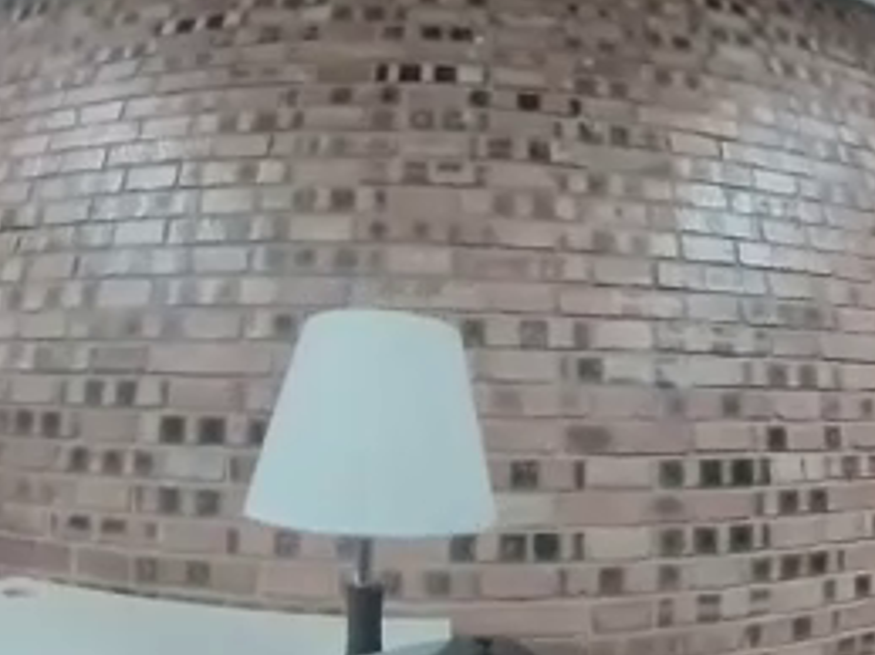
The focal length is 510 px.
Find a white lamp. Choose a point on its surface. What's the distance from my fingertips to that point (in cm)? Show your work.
Where the fingertips would meet: at (511, 622), depth ≈ 11.0 cm
White lamp: at (369, 447), depth ≈ 35.8 cm
Ahead = object depth - fingertip depth = 35.8 - 11.0 = 24.8 cm
Right of the fingertips ≈ -8.4 cm
Down from the fingertips ≈ -1.1 cm
Straight-line distance = √(ahead² + right² + down²) = √(24.8² + (-8.4)² + (-1.1)²) = 26.2 cm
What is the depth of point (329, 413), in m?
0.37
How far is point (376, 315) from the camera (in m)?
0.40
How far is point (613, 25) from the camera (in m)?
1.01
